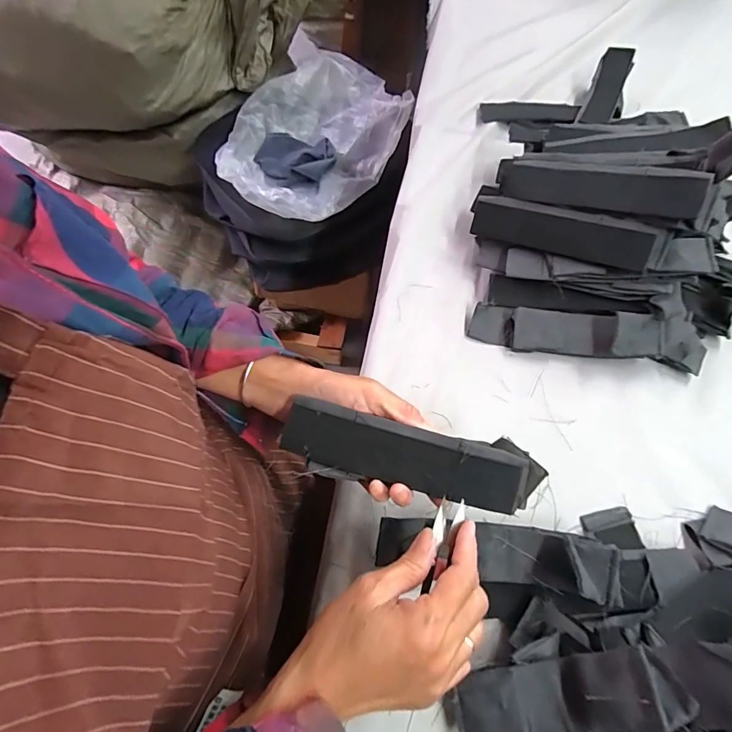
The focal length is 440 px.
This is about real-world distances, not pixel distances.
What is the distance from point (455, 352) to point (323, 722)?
0.349m

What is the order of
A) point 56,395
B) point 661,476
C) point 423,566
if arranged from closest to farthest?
point 56,395 → point 423,566 → point 661,476

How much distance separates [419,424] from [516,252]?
0.910ft

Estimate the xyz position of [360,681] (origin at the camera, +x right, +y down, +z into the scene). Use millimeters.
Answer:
(-3, 176, 243)

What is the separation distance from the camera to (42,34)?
2.772 feet

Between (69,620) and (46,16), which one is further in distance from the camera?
(46,16)

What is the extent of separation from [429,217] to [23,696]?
1.839 ft

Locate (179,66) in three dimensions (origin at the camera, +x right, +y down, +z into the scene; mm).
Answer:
(-408, -657, 958)

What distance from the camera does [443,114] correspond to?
0.675m

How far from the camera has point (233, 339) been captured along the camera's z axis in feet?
1.184

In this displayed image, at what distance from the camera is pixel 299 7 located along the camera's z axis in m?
1.002

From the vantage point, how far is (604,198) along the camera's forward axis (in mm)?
441

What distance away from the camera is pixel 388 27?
4.617 ft

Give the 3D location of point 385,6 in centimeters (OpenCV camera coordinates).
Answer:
(6.0, -111.0, 134.7)

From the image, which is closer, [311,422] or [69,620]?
[69,620]

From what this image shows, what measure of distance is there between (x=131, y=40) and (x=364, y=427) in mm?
940

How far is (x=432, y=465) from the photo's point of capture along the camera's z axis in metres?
0.323

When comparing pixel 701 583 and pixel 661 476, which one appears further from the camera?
pixel 661 476

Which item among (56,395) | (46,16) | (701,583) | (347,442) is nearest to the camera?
(56,395)

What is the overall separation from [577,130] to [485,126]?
0.179 metres

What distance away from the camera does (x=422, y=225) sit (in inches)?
22.33

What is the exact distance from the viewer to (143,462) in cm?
21.2

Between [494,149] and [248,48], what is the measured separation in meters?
0.718
